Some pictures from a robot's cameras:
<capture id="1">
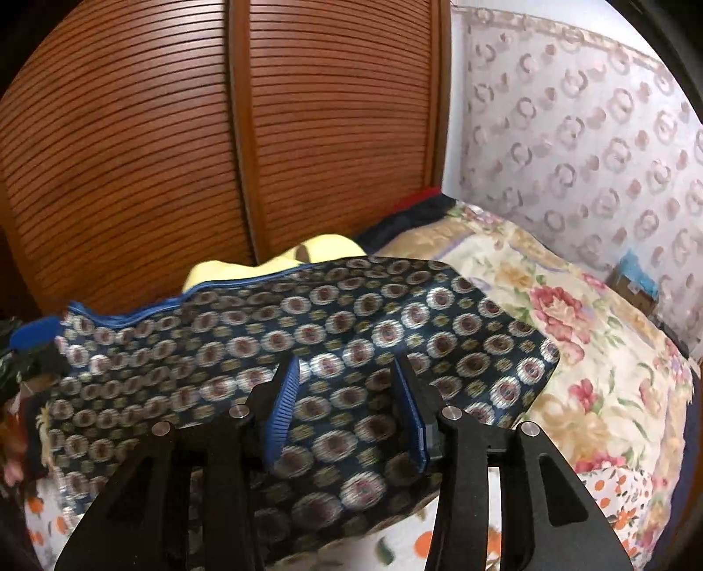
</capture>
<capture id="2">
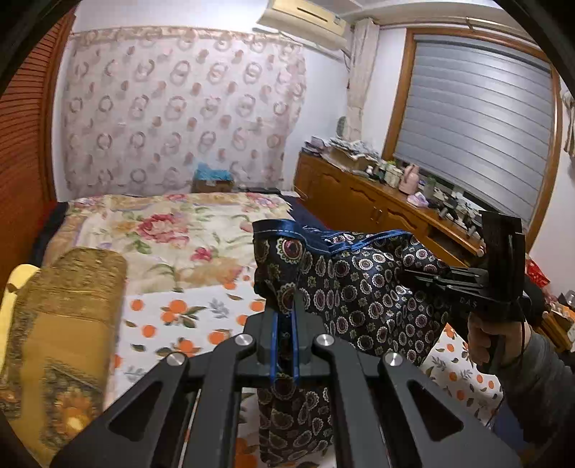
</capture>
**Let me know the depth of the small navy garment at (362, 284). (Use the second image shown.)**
8.1 in

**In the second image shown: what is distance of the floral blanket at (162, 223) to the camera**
37.3 in

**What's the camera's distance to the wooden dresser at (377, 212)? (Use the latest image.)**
58.1 in

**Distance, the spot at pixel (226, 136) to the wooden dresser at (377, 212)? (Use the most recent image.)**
56.4 in

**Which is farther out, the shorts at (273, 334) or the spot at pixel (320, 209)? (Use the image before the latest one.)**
the spot at pixel (320, 209)

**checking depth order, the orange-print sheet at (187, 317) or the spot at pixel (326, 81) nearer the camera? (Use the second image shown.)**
the orange-print sheet at (187, 317)

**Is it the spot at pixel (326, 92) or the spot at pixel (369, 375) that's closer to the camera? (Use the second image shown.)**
the spot at pixel (369, 375)

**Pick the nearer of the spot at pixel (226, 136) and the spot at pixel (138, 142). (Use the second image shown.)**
the spot at pixel (138, 142)

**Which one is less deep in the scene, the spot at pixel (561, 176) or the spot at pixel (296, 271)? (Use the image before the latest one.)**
the spot at pixel (296, 271)

